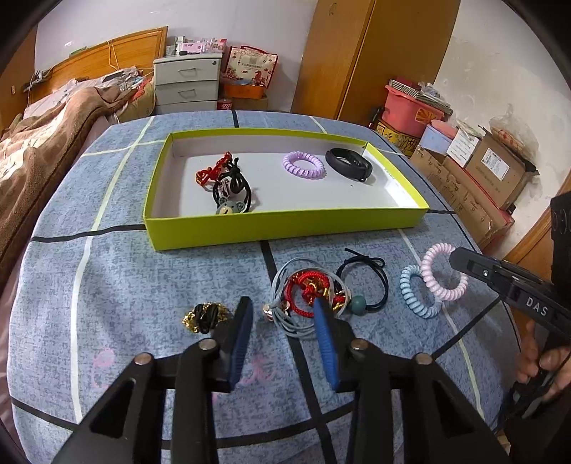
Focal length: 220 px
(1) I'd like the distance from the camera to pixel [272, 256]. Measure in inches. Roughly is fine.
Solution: 7 in.
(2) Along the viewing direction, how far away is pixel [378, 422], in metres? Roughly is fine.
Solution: Approximately 0.04 m.
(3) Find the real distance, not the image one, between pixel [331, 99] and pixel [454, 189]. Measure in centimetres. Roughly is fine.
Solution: Approximately 81 cm.
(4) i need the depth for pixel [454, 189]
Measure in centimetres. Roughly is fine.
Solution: Close to 54 cm.
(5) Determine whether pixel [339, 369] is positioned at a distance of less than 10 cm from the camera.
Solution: yes
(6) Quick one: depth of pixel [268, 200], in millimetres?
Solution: Looks like 204 mm.
